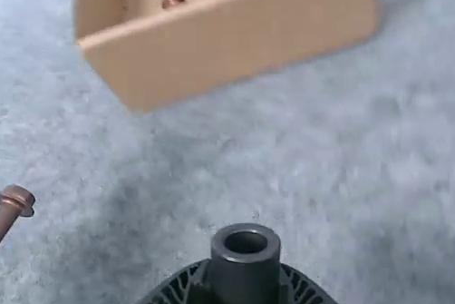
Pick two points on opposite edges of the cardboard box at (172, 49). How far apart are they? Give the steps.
Physical span: about 16.3 cm
Edges: (81, 49), (334, 49)
Span in the image = 334 - 81 = 253 px
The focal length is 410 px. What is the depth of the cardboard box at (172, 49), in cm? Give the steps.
Distance = focal length * physical span / span in the image = 410 * 16.3 / 253 = 26.4 cm
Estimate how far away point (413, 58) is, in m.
0.270
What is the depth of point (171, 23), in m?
0.243
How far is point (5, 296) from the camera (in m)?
0.263
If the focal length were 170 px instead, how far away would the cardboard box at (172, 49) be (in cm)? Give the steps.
Distance = focal length * physical span / span in the image = 170 * 16.3 / 253 = 11.0 cm
